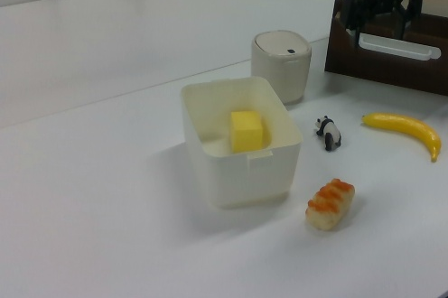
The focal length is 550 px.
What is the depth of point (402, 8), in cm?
96.2
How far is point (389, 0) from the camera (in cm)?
94.8
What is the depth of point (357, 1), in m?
0.92
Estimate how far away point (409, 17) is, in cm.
98.7
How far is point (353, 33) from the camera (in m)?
0.97
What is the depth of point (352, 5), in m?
0.93
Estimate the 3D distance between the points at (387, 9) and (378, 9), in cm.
2.4
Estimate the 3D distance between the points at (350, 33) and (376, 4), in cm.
7.2
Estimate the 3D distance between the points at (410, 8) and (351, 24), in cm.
12.7
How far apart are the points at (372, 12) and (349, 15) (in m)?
0.04
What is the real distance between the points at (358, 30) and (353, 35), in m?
0.01
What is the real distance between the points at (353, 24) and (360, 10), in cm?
2.9
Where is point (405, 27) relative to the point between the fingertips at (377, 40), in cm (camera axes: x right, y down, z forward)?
4.9, -2.2, -0.8
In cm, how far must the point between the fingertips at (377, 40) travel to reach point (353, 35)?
5.9
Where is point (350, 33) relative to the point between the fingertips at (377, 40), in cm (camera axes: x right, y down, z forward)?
-5.1, -0.8, -3.0
